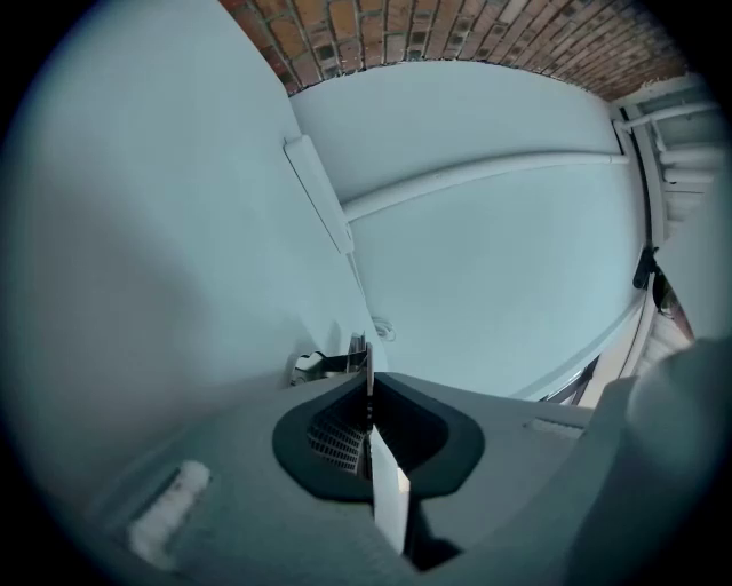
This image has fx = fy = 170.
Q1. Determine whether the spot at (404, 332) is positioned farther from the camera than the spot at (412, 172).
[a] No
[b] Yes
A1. [b]

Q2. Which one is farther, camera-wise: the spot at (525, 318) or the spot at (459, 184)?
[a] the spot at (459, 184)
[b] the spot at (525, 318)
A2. [b]

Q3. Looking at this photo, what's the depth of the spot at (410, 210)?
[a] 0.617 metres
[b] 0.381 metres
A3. [b]

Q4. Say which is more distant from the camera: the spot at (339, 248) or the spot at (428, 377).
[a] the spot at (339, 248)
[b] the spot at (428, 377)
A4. [b]

